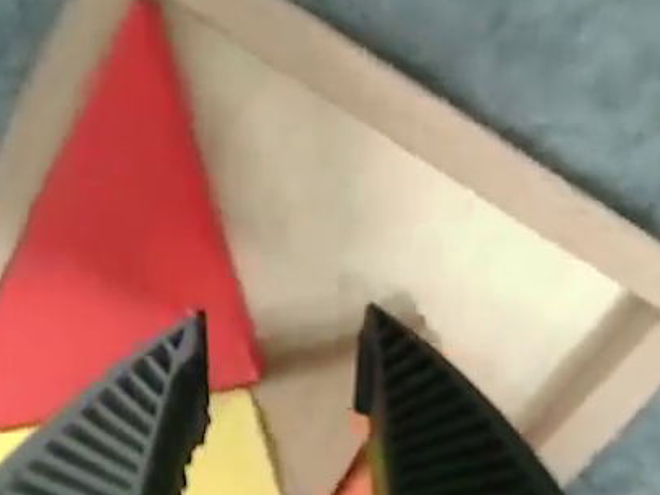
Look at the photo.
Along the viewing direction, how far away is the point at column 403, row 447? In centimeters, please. The range from the camera to the point at column 403, row 447 is 9.5 centimeters.
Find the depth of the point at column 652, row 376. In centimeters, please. The camera is separated from the point at column 652, row 376 by 13.3 centimeters.
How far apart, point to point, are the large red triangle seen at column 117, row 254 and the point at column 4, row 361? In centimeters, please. A straight line from the large red triangle seen at column 117, row 254 to the point at column 4, row 361 would be 3.1 centimeters long.
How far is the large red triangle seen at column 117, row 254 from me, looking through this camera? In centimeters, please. The estimated depth of the large red triangle seen at column 117, row 254 from the camera is 12.2 centimeters.
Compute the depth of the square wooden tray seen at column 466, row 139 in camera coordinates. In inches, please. From the viewpoint of this photo, the square wooden tray seen at column 466, row 139 is 4.7 inches away.
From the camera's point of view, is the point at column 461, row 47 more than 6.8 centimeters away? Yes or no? yes
